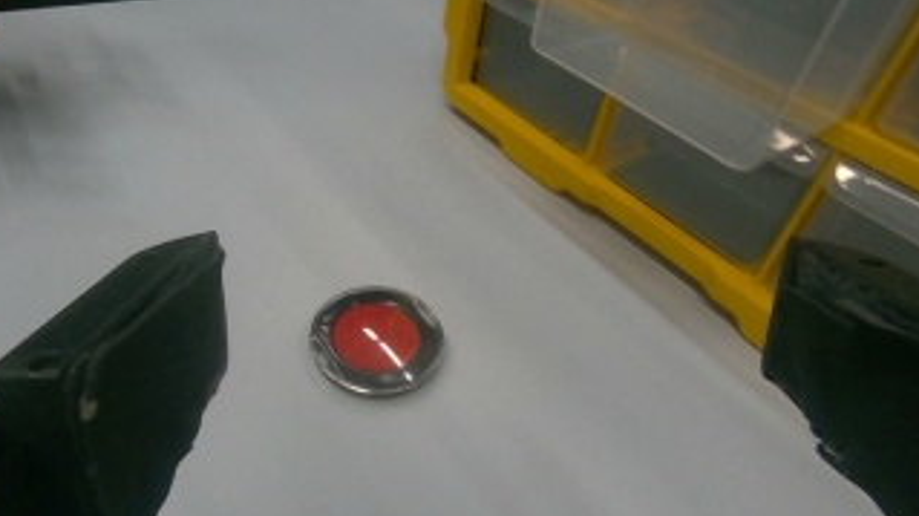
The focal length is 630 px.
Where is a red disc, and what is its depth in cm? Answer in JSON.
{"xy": [375, 338], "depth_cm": 28.6}
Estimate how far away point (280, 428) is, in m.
0.254
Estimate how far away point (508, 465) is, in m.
0.254
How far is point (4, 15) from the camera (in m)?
0.506
